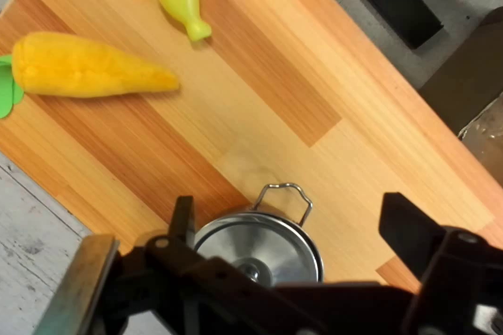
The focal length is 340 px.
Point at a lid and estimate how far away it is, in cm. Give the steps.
Pixel: (260, 241)
Endpoints: (212, 221), (322, 275)
Size in pixels = √((322 - 212)² + (275 - 221)²) = 123 px
Actual size ≈ 8.7 cm
Depth = focal length · actual size / size in pixels = 340 · 8.7 / 123 = 24.0 cm
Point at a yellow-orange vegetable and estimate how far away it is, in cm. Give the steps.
Pixel: (66, 64)
Endpoints: (12, 60), (173, 74)
Size in pixels = √((173 - 12)² + (74 - 60)²) = 162 px
Actual size ≈ 10.0 cm
Depth = focal length · actual size / size in pixels = 340 · 10.0 / 162 = 21.0 cm
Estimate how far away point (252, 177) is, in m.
0.27
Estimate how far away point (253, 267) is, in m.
0.25
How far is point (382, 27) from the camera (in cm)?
77.3
